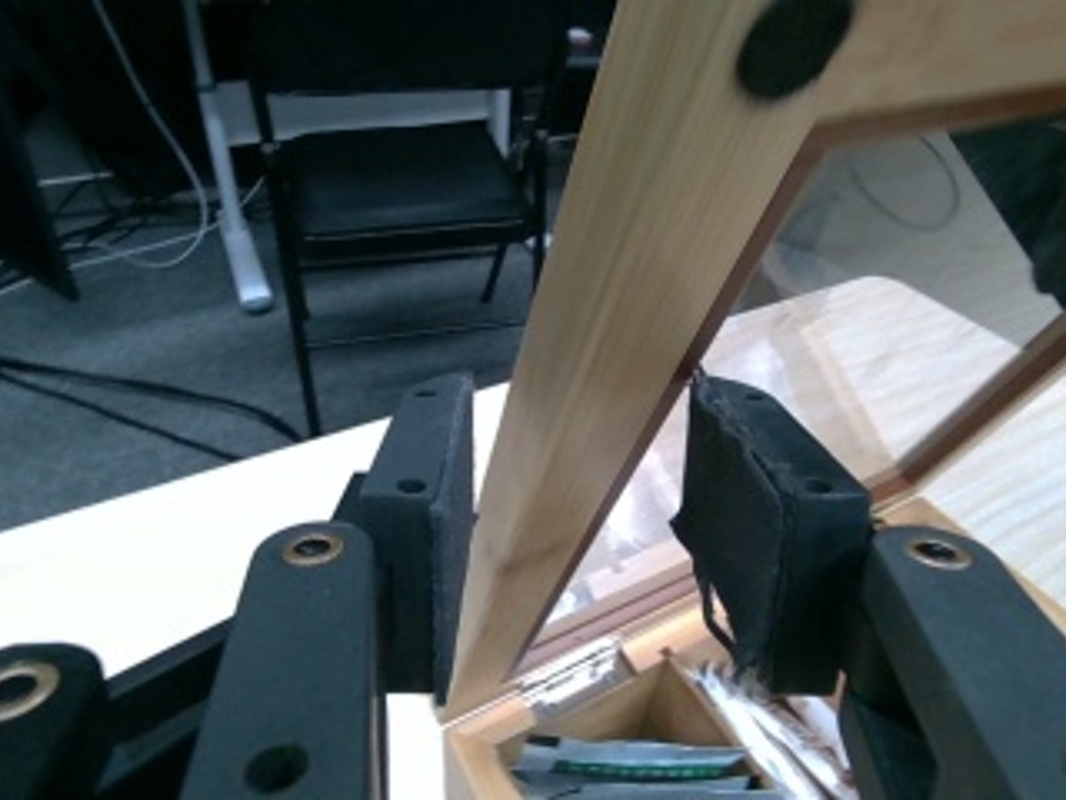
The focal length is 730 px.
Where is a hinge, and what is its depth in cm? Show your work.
Location: (587, 671)
Opposite edges: (528, 702), (618, 658)
Apparent span = √((618 - 528)² + (702 - 658)²) = 100 px
Actual span ≈ 3.5 cm
Depth = focal length × actual span / apparent span = 730 × 3.5 / 100 = 25.6 cm
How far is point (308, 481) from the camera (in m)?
0.404
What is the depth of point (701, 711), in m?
0.238
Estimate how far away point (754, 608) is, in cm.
8.0
